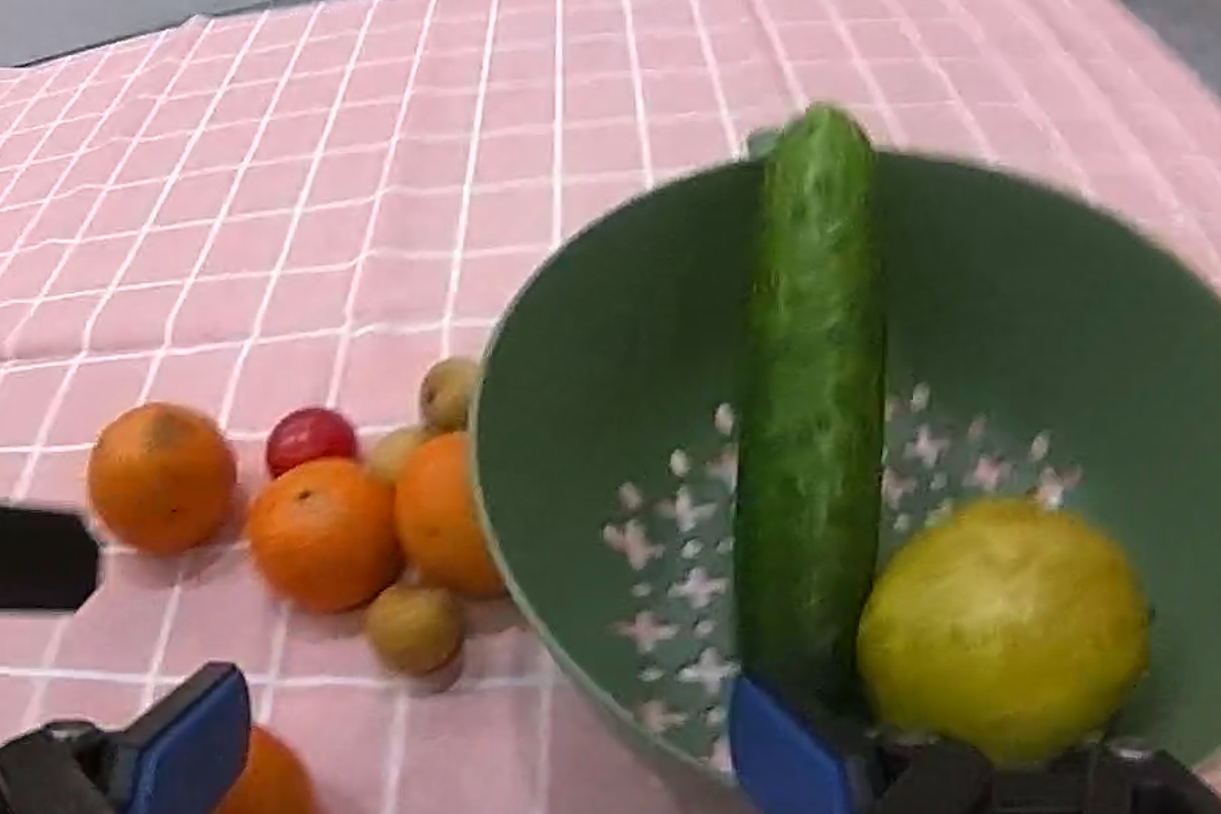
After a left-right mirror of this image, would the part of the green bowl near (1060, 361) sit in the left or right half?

left

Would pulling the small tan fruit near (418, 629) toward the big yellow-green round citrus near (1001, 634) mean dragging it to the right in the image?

yes

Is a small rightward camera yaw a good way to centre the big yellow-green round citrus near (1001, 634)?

yes

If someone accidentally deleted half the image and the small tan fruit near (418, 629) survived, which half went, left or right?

right

